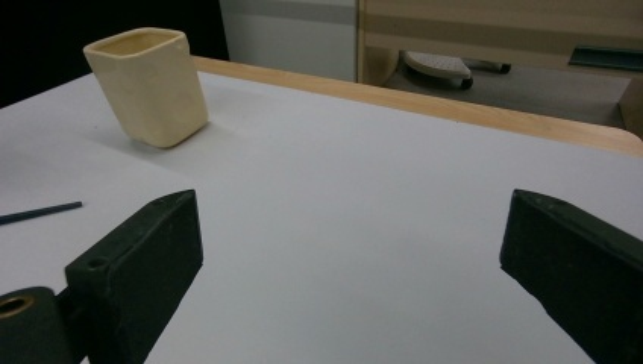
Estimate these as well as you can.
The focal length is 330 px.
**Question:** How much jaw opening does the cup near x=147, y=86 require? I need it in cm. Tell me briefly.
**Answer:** Best guess: 10.0 cm.

